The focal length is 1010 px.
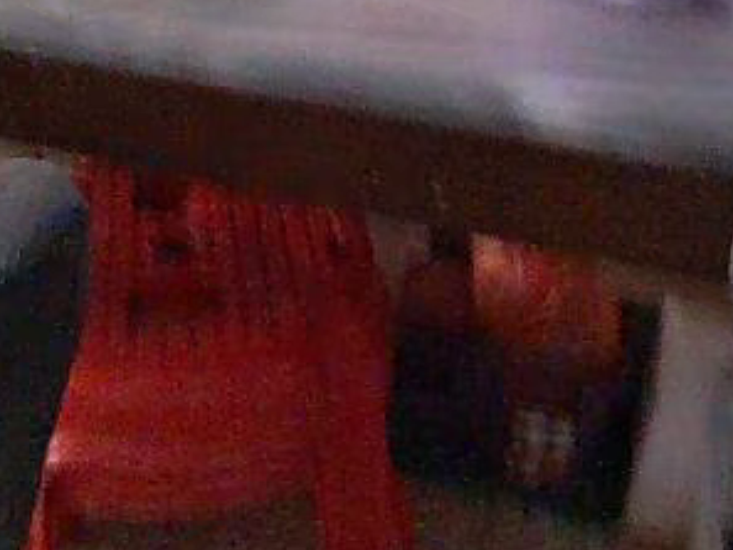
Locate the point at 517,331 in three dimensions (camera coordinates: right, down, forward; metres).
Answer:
(0.146, 0.054, 0.994)

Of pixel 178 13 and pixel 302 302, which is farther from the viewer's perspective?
pixel 302 302

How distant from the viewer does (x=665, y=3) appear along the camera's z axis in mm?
430

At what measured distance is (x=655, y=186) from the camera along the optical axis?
0.365 m

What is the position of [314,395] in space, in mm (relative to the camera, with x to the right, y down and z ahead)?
(-34, 77, 661)

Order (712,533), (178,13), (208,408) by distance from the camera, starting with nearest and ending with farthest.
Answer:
1. (178,13)
2. (208,408)
3. (712,533)

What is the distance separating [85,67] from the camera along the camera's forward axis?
1.312ft

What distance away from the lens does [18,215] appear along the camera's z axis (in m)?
0.085

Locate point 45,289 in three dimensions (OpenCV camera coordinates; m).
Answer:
(-0.027, 0.001, 0.085)

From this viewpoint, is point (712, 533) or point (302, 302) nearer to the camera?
point (302, 302)

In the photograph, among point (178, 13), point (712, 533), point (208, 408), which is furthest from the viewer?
point (712, 533)

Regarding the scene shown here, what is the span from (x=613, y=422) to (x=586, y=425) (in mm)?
27

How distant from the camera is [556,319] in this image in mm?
977

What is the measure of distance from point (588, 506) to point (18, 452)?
106.6cm

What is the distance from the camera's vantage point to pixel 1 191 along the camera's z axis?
8.8cm

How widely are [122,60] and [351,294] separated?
1.055 ft

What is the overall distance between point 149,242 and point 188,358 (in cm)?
11.5

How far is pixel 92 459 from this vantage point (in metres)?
0.623

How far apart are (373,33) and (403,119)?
45mm

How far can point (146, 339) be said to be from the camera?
2.097 feet

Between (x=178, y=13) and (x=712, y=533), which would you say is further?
(x=712, y=533)

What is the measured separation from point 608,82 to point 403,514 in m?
0.468

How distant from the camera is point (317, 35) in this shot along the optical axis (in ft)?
1.276
